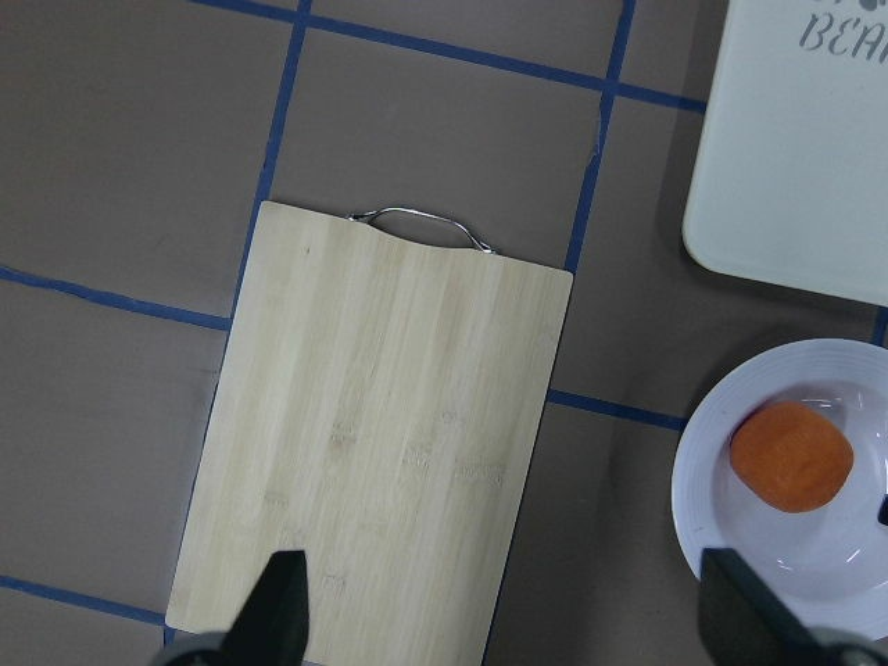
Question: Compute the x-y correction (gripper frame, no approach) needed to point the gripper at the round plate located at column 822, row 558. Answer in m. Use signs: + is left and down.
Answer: -0.272, 0.150

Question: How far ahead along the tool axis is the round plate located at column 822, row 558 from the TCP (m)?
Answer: 0.319

